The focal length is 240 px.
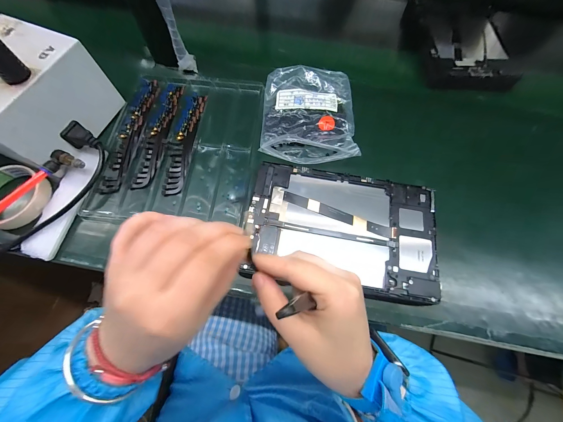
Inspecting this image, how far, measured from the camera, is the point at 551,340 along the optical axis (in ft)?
0.932

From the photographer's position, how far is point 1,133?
0.263 metres

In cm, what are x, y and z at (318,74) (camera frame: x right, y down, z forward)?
(6.1, -22.4, 39.0)

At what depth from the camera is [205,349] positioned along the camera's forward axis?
417 millimetres

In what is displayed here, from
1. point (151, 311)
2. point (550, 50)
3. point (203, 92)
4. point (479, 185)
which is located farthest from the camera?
point (550, 50)

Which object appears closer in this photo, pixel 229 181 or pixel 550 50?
pixel 229 181

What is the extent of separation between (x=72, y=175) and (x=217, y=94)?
247 mm

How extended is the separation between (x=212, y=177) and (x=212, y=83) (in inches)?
7.14

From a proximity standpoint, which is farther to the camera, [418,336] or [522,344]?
[418,336]

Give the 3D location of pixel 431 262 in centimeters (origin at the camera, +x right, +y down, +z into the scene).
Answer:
(18.2, 6.2, 28.8)

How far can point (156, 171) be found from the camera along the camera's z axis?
0.342 meters

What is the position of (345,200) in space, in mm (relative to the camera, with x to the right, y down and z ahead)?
(85, -14, 314)

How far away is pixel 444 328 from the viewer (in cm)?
28.8

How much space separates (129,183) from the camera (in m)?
0.336

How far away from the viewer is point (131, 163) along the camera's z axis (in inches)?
13.63

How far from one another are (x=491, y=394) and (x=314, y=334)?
1.167 metres

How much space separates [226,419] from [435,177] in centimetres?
44.1

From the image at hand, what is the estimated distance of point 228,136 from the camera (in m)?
0.370

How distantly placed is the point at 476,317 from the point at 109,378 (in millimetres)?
379

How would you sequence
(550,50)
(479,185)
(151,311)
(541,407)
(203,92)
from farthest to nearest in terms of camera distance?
(550,50), (541,407), (203,92), (479,185), (151,311)

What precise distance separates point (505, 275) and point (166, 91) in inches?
22.65

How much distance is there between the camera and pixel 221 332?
435 millimetres
